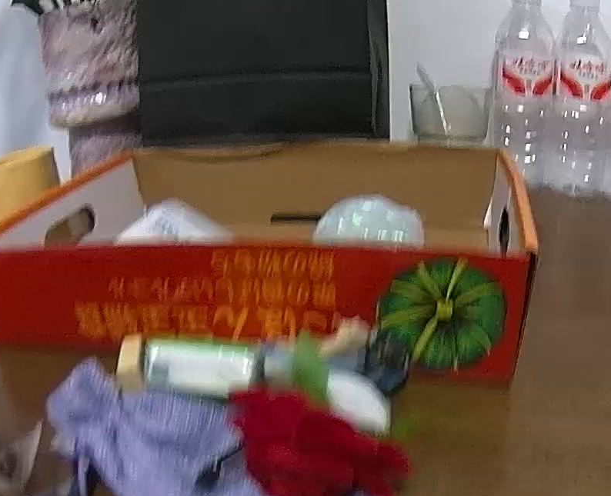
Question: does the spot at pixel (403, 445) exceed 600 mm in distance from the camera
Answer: nope

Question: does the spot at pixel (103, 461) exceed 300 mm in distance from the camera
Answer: nope

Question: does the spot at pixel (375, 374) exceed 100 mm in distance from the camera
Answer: yep

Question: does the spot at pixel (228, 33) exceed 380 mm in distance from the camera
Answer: yep

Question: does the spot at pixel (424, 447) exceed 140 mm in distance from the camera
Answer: yep

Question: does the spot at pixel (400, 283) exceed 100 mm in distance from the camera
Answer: yep

